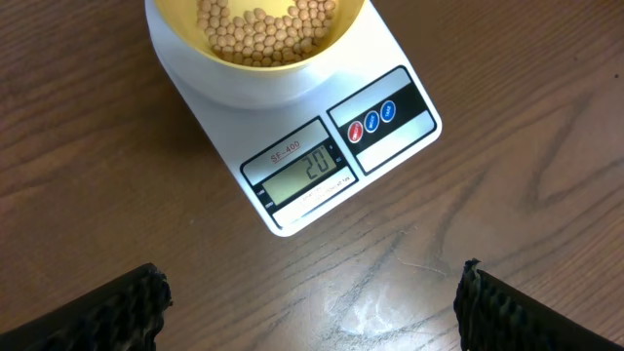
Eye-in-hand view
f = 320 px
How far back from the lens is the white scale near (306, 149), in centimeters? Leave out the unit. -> 22.5
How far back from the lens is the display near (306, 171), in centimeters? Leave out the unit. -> 22.6
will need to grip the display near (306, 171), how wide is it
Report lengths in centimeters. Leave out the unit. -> 1.8
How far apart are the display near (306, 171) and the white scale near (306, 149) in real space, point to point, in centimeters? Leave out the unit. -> 1.5
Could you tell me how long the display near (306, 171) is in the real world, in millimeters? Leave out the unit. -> 51
